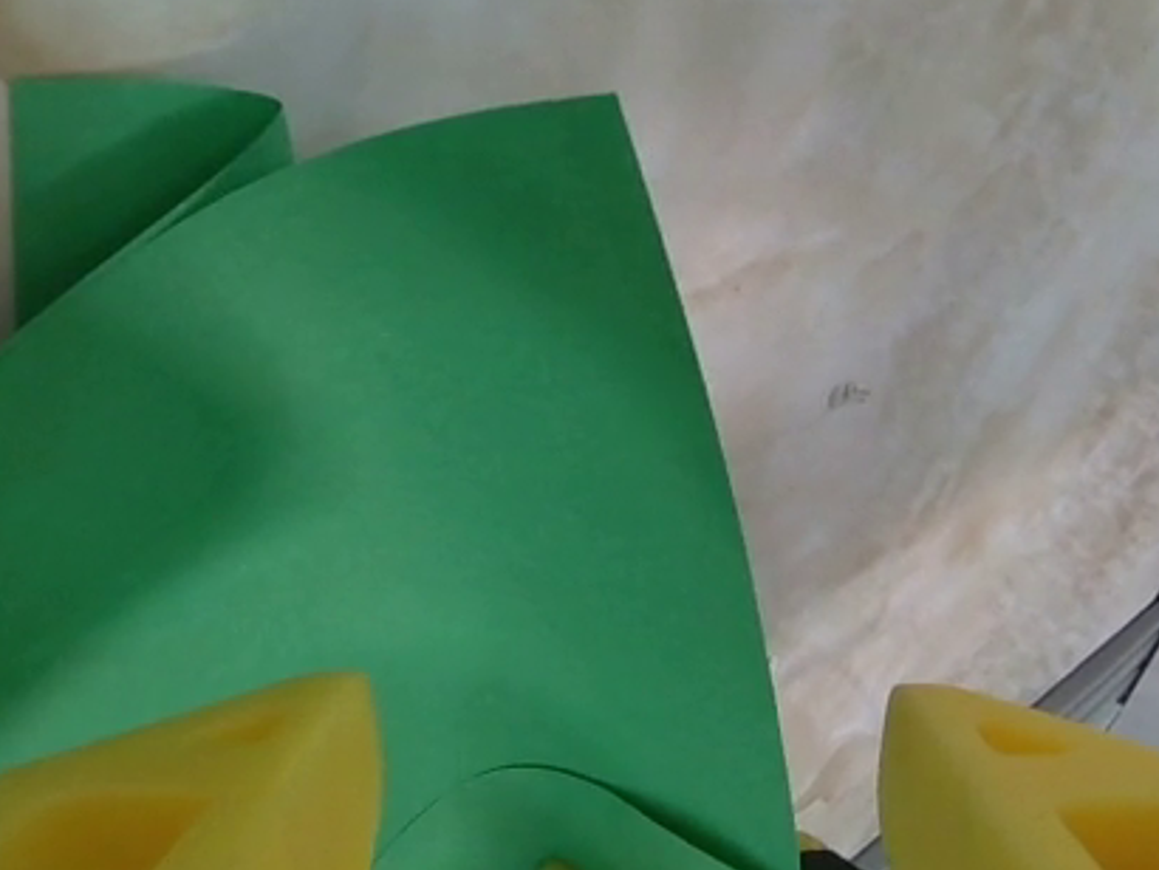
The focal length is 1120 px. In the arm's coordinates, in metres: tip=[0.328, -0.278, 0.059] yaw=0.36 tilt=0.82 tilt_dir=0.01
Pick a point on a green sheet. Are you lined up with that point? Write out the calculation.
Green sheet: at (374, 416)
Spot straight below the gripper: (402, 518)
Gap right in the picture ≈ 0.000 m
Gap up in the picture ≈ 0.012 m
Picture right, in the arm's axes = (cos(yaw), sin(yaw)) = (cos(0.36), sin(0.36)) = (0.936, 0.352)
Picture up, in the arm's axes = (-sin(yaw), cos(yaw)) = (-0.352, 0.936)
Move = gap right · picture right + gap up · picture up = 0.000 · (0.936, 0.352) + 0.012 · (-0.352, 0.936) = (-0.004, 0.011) m
New position = tip + move = (0.328, -0.278) + (-0.004, 0.011) = (0.324, -0.267) m
Distance to move = √((-0.004)² + 0.011²) = 0.012 m
Lined up (within 0.02 m)? 0.012 < 0.02, so yes
